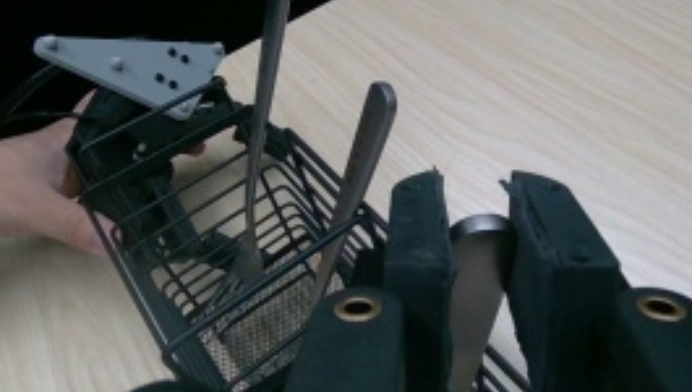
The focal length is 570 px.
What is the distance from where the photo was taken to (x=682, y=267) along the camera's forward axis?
0.994ft

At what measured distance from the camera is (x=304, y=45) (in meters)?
0.512

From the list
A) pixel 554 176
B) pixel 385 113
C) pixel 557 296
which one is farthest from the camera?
pixel 554 176

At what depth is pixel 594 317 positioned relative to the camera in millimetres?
72

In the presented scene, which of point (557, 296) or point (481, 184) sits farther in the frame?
point (481, 184)

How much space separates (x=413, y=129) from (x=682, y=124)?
191 mm

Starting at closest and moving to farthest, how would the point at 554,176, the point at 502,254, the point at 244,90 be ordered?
1. the point at 502,254
2. the point at 554,176
3. the point at 244,90

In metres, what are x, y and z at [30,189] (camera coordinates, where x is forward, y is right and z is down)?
(0.337, -0.172, -0.004)

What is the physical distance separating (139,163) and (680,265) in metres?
0.304

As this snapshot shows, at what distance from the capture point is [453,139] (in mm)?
404

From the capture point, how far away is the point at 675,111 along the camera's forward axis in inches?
14.76

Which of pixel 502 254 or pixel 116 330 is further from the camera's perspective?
pixel 116 330

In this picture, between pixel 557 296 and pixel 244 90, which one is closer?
pixel 557 296

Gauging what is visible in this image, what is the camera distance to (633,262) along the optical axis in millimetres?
312

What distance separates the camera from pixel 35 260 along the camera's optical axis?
0.415 meters

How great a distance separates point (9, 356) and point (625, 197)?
0.388 m

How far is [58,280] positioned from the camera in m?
0.398

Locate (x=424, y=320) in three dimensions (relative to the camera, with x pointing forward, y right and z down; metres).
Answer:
(0.076, 0.011, 0.017)

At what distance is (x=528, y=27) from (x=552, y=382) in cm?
44.4

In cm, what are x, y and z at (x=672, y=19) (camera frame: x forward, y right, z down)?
(43.5, 27.1, -14.7)

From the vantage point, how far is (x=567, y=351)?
0.074 m

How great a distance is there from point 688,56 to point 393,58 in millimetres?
236

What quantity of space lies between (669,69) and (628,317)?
415 mm
